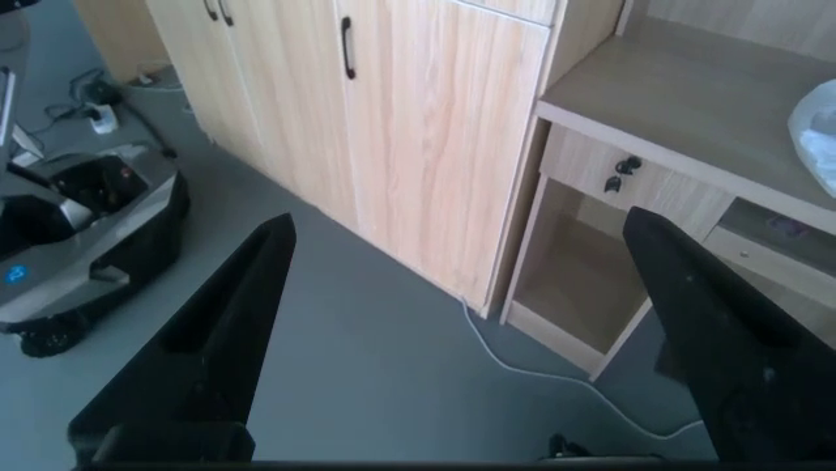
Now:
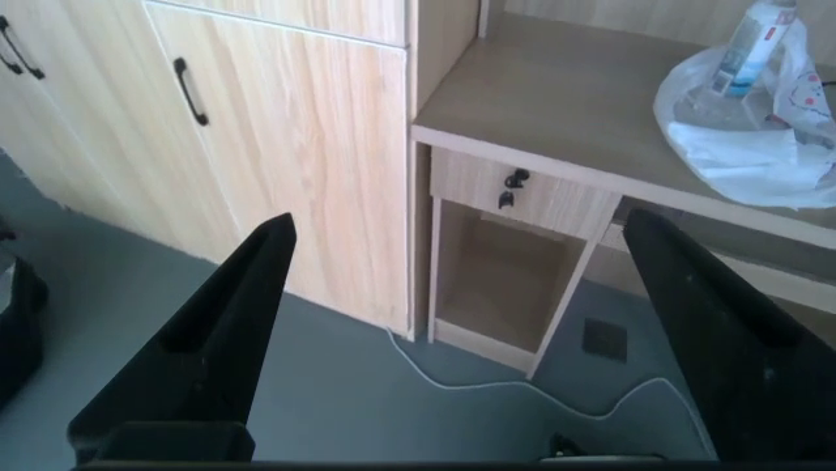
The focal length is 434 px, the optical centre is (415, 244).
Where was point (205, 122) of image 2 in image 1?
[353, 78]
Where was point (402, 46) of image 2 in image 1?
[548, 25]
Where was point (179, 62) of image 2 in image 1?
[346, 20]
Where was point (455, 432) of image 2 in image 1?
[509, 409]
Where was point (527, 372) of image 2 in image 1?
[591, 373]
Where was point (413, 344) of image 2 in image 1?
[485, 321]
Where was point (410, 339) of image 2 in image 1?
[483, 316]
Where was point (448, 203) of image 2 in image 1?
[554, 182]
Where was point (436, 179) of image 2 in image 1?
[549, 156]
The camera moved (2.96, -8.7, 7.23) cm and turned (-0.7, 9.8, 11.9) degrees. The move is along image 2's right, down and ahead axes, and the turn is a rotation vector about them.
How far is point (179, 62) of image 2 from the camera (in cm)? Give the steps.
In image 1: (346, 20)
Lens distortion: small
With the camera's turn undone = (346, 20) rotated by (0.7, -9.8, -11.9) degrees = (218, 29)
Parallax in x = 218 - 179 = 39 px
Pixels from centre = 218 - 415 = -197 px
Depth = (focal length * move right - pixels from centre * move ahead) / parallax = (434 * 2.96 - (-197) * 7.23) / 39 = (1284.64 - (-1424.31)) / 39 = 2708.95 / 39 = 69.5 cm
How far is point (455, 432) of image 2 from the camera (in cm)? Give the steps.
In image 1: (509, 409)
Lens distortion: small
With the camera's turn undone = (509, 409) rotated by (0.7, -9.8, -11.9) degrees = (464, 384)
Parallax in y = 384 - 432 = -48 px
Pixels from centre = 384 - 244 = 140 px
Depth = (focal length * move down - pixels from centre * move ahead) / parallax = (434 * (-8.7) - 140 * 7.23) / (-48) = (-3775.8 - 1012.2) / (-48) = -4788 / (-48) = 99.8 cm
